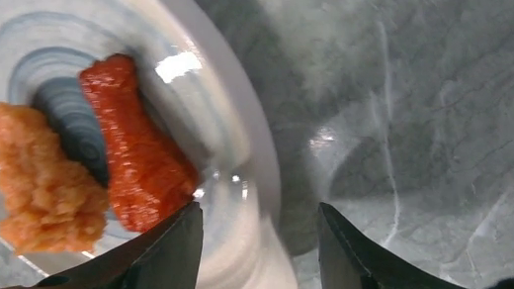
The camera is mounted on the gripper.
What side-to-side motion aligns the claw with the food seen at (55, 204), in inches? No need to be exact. 3 to the left
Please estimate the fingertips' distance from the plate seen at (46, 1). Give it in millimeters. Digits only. 114
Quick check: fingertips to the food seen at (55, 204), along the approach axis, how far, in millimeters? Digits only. 7
